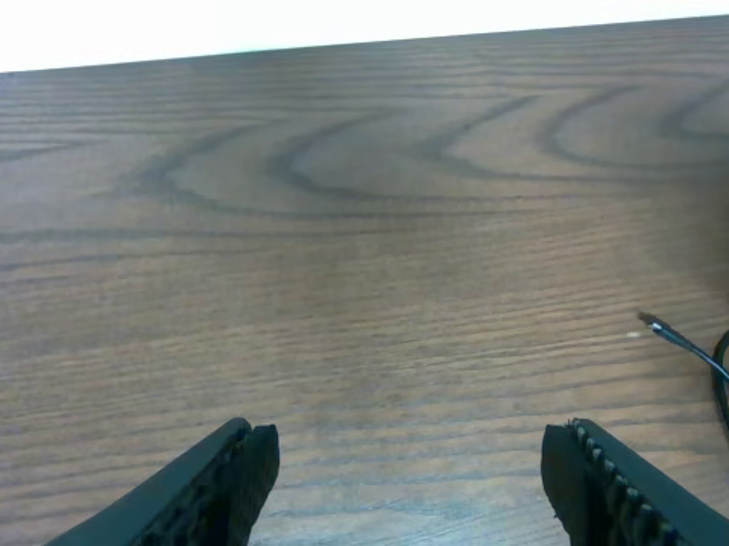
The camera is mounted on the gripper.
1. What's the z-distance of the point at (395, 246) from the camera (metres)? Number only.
0.345
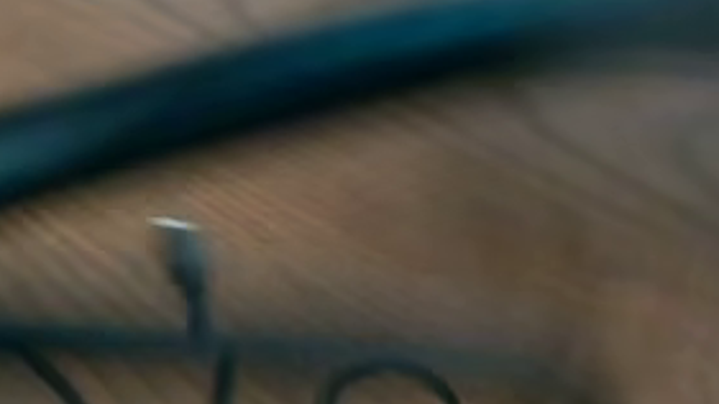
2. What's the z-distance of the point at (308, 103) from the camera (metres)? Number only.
0.444
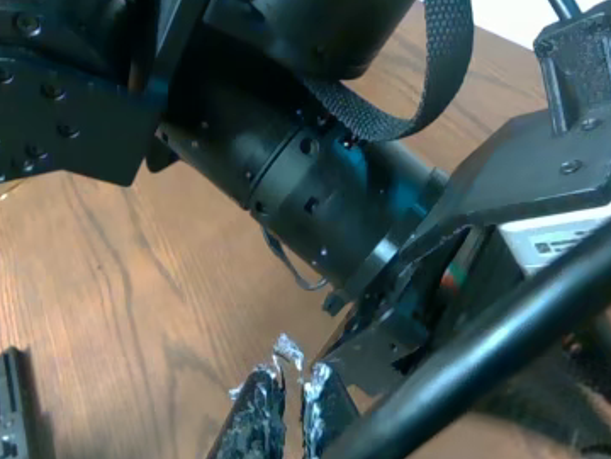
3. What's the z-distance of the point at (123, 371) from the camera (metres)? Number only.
0.600
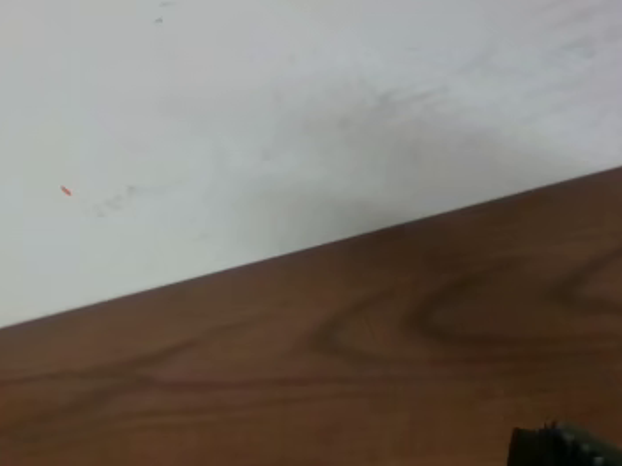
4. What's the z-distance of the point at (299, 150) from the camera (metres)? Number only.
0.469
